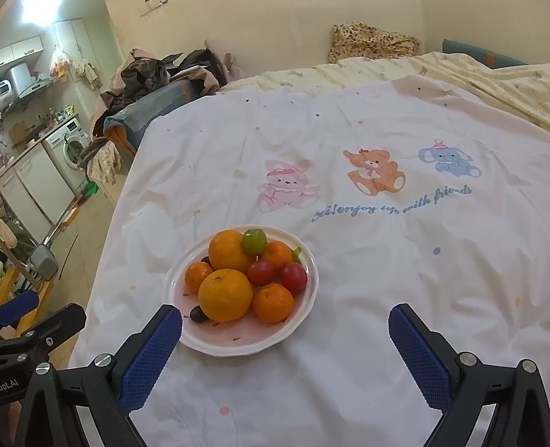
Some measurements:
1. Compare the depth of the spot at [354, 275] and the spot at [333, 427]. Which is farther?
the spot at [354, 275]
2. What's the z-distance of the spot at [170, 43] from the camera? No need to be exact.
123 cm
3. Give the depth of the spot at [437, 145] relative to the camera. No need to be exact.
43 cm
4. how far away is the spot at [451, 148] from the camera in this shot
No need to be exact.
41 cm
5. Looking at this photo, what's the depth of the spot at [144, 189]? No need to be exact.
49 cm
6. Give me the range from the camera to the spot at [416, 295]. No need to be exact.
24 cm
